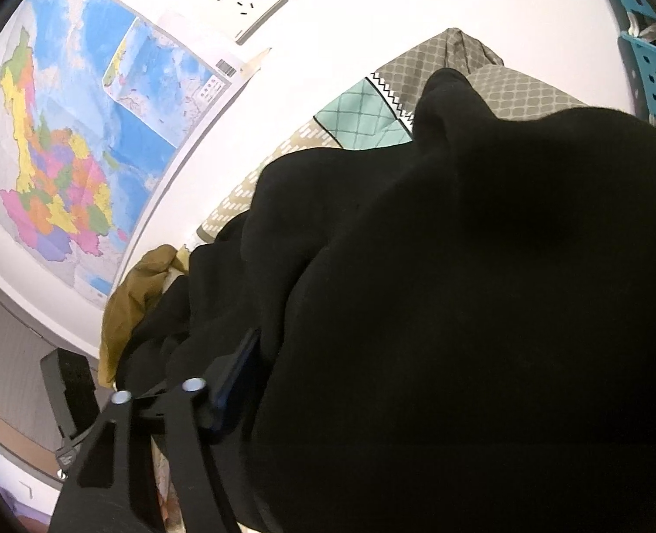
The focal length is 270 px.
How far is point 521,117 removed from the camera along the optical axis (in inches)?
4.57

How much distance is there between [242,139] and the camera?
0.327 meters

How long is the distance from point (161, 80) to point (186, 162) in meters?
0.138

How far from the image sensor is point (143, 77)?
0.232 metres

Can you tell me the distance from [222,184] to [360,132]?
22.0 centimetres

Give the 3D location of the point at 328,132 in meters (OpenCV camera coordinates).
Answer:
(0.000, -0.165, 0.306)

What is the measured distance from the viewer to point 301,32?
0.729 feet

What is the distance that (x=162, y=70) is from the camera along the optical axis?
0.767ft

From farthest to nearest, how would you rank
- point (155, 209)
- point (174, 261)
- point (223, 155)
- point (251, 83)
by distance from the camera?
point (174, 261)
point (155, 209)
point (223, 155)
point (251, 83)

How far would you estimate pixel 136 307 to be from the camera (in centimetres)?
36.6

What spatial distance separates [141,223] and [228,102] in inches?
11.85

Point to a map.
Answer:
(61, 154)

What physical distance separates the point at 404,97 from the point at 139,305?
49.6 cm

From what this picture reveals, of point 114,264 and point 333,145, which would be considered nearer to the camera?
point 333,145

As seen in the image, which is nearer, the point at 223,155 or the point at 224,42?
the point at 224,42

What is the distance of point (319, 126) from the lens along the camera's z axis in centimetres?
30.5

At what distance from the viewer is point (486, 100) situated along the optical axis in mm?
147

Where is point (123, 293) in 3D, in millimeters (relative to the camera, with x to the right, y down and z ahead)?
(-357, 48, 370)
